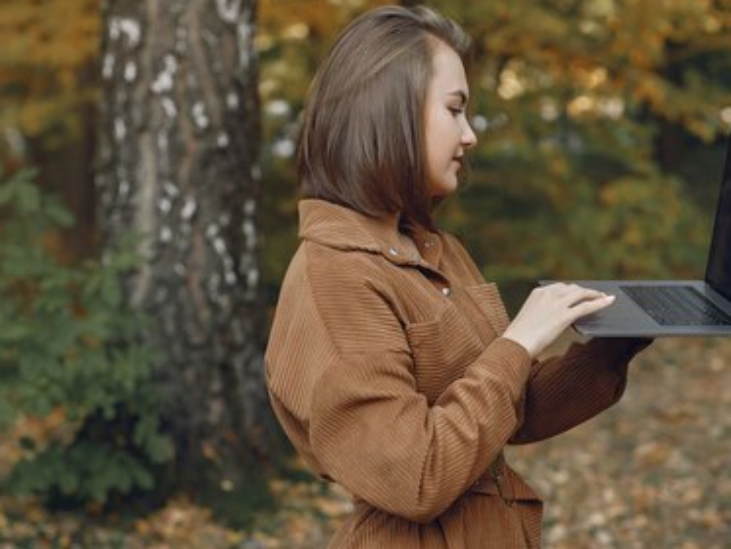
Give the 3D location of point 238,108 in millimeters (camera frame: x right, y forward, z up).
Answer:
(-556, 5056, 725)

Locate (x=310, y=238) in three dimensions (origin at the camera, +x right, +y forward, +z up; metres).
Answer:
(-0.09, 1.92, 0.06)

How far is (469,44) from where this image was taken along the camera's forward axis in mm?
2079

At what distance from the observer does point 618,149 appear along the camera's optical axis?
861 cm

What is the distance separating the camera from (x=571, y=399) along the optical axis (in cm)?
224

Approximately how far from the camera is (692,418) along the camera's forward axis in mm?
6814

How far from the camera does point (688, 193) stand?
10325 mm

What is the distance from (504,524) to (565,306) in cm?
45

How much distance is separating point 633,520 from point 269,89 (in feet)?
13.3

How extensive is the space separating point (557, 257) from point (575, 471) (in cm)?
268

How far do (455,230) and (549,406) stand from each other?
5837mm

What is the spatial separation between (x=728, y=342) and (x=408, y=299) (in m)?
7.68

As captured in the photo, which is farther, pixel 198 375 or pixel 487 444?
pixel 198 375

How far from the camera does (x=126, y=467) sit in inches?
189

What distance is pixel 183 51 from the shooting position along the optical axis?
494 centimetres

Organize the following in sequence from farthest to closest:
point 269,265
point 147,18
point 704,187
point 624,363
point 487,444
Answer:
point 704,187
point 269,265
point 147,18
point 624,363
point 487,444

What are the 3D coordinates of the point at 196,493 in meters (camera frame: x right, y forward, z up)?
(-0.75, 5.14, -0.97)

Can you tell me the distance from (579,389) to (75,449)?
10.2ft

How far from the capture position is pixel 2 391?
4.47 m

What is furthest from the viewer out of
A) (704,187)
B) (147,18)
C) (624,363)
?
(704,187)

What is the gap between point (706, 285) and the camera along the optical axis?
94.5 inches

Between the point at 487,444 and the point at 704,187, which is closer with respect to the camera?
the point at 487,444

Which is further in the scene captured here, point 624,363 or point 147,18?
point 147,18
